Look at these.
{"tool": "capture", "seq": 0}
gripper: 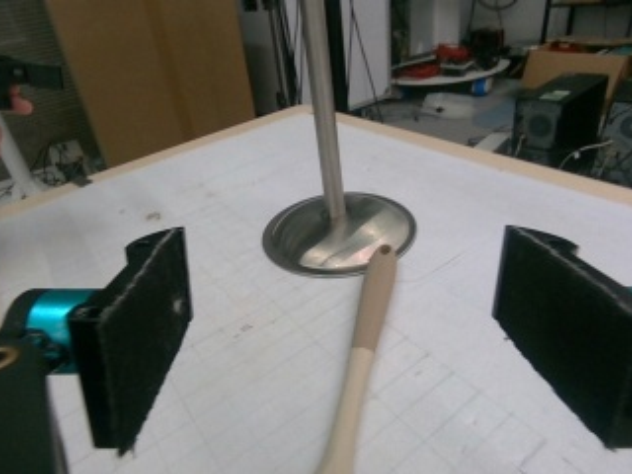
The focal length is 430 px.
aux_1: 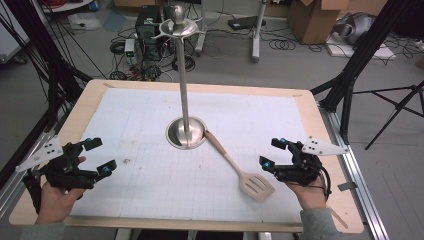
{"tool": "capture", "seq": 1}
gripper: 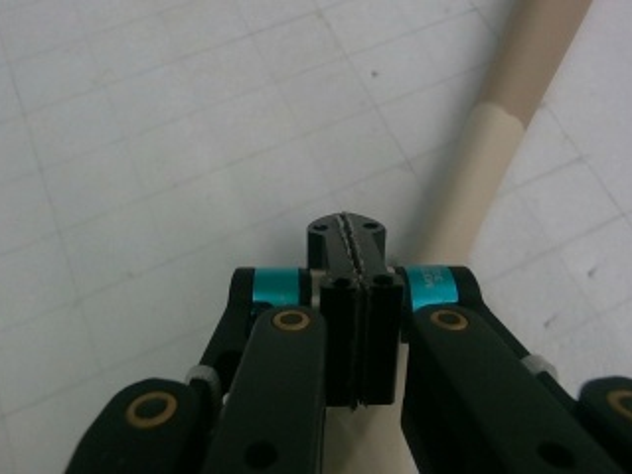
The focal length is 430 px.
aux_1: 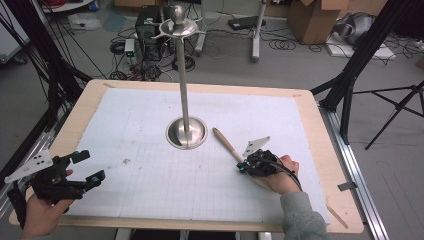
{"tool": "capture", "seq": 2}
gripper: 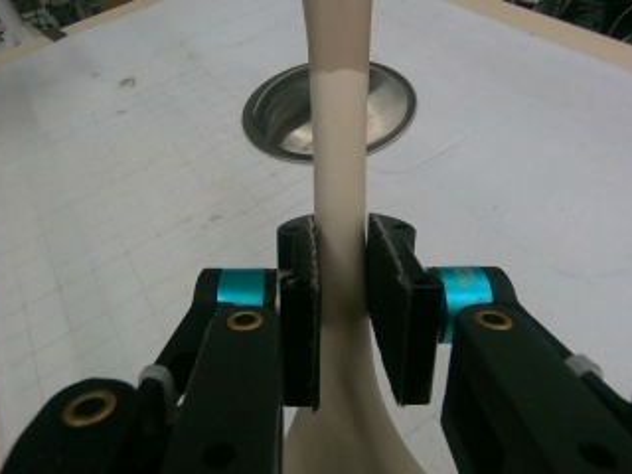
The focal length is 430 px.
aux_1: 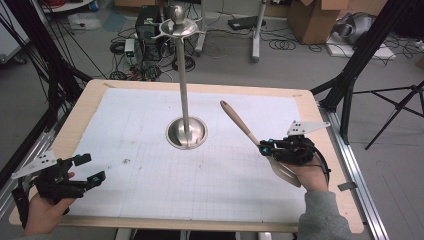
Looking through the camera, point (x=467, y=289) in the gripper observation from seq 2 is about 78 millimetres away.
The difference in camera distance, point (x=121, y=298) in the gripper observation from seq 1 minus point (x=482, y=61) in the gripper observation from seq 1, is -28 millimetres.
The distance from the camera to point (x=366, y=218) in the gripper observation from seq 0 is 416 millimetres.
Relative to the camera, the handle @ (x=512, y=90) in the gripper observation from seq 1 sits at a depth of 129 millimetres.
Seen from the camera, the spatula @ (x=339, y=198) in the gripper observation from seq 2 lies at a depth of 99 millimetres.
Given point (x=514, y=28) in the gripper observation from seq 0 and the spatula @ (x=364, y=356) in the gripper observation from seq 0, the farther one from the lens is point (x=514, y=28) in the gripper observation from seq 0.
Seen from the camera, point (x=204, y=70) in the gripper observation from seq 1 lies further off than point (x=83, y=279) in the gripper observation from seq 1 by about 21 millimetres.
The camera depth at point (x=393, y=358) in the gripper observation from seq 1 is 76 millimetres.
